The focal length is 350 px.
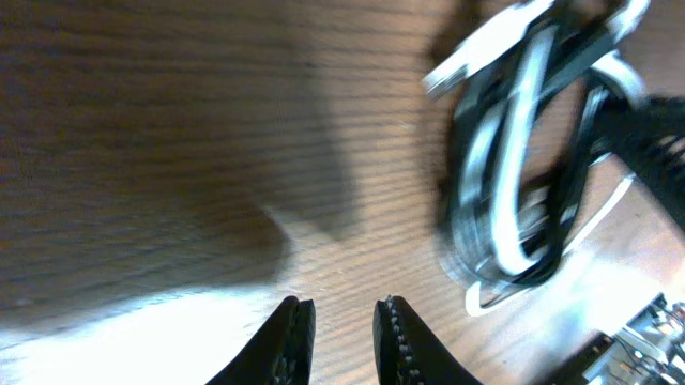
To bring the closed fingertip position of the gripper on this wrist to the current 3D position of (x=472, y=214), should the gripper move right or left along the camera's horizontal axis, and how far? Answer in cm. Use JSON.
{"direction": "right", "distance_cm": 4.9}

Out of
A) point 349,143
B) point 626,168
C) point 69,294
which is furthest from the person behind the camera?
point 626,168

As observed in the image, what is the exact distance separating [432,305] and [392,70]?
118mm

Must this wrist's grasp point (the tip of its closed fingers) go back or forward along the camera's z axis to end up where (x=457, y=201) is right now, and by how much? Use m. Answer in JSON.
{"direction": "forward", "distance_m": 0.034}

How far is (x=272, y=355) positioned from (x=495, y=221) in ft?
0.33

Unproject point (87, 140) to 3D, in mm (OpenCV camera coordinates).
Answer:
(-48, -10, 63)

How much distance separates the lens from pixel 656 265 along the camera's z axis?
526mm

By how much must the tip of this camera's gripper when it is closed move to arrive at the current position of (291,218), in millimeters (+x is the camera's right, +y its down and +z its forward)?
(-14, -26, 2)

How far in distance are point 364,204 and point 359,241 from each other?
0.01m

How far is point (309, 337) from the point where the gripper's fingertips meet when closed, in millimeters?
11

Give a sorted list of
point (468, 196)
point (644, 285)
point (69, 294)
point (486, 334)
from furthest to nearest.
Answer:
1. point (644, 285)
2. point (486, 334)
3. point (468, 196)
4. point (69, 294)

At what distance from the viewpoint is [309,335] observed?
0.09m

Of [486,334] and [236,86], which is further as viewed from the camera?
[486,334]

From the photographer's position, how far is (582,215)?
0.24m

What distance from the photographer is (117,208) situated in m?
0.07

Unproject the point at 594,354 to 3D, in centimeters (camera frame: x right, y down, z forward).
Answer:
(33.7, 21.8, 46.4)

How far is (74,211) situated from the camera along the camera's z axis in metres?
0.07

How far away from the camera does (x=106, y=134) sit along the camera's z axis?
6.5cm

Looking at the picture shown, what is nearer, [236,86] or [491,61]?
[236,86]

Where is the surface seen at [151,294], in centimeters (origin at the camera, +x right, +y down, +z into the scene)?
(-4.7, 2.5, 8.3)

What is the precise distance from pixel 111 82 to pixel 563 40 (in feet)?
0.44

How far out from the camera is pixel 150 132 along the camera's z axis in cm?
6.9

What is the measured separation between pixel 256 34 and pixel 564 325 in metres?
0.40

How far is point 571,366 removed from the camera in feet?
1.44

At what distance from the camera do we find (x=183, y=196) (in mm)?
78

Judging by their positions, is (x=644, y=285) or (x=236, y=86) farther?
(x=644, y=285)
